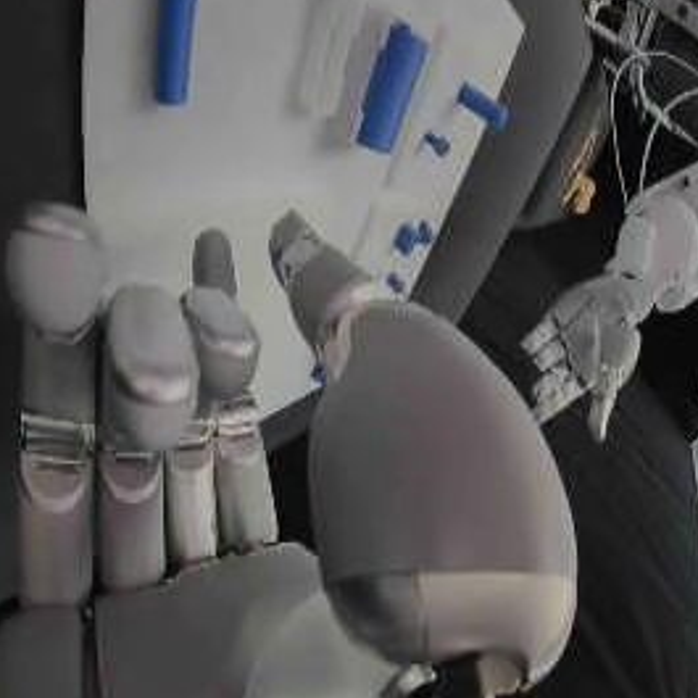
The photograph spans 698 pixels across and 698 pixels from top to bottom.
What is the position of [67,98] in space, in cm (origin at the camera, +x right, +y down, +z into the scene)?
(-10.5, -8.0, 9.5)

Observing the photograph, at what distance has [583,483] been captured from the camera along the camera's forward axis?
1296 mm

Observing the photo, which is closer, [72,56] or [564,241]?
[72,56]

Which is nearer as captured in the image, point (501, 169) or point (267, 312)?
point (267, 312)

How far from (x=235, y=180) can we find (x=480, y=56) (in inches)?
9.56

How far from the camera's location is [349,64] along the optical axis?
18.4 cm

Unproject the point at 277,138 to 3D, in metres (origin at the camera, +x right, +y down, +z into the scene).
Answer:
(-0.037, -0.094, 0.182)

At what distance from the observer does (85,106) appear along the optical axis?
100 millimetres

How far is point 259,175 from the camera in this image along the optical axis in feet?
0.618

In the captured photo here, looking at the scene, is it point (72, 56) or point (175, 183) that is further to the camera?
point (175, 183)

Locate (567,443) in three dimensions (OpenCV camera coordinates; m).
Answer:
(0.954, 0.319, 1.403)

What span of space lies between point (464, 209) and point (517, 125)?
124 mm

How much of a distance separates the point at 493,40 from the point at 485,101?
0.070 metres

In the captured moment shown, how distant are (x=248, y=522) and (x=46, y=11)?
0.162 metres

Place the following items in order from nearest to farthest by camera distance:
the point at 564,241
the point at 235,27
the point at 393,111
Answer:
the point at 235,27
the point at 393,111
the point at 564,241

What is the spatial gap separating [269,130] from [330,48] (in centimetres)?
4.9

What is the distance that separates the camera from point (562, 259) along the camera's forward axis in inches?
106.41

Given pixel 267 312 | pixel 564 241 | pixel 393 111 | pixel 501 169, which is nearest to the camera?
pixel 393 111

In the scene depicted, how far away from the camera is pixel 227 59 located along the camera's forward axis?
0.134 meters

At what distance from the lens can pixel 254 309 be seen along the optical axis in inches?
10.08

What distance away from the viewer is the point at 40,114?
0.295 ft

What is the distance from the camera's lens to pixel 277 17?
138mm

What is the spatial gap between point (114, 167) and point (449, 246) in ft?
1.465
